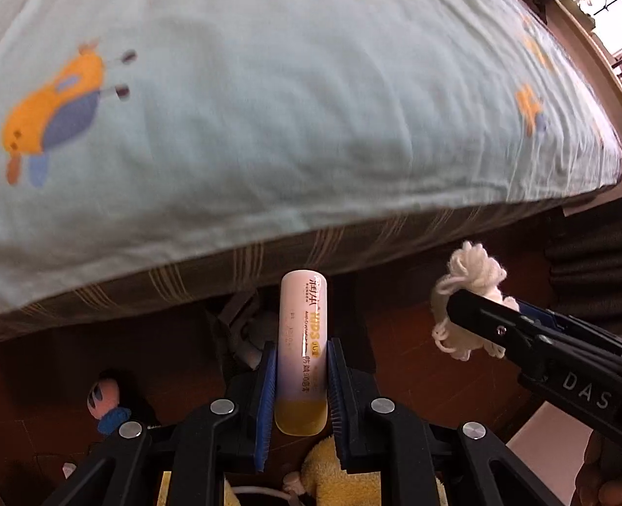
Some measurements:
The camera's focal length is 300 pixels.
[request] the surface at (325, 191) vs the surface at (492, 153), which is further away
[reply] The surface at (492, 153) is further away.
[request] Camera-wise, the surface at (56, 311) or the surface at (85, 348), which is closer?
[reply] It looks like the surface at (56, 311) is nearer.
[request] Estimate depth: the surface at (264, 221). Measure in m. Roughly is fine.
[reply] 0.12 metres from the camera.
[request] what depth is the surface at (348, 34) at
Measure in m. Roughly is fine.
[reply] About 0.12 metres from the camera.
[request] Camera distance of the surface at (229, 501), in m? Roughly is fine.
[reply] 0.31 metres.
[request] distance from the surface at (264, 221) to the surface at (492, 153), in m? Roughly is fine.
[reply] That's roughly 0.14 metres.
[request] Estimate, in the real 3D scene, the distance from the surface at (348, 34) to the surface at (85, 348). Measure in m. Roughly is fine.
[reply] ~0.64 metres
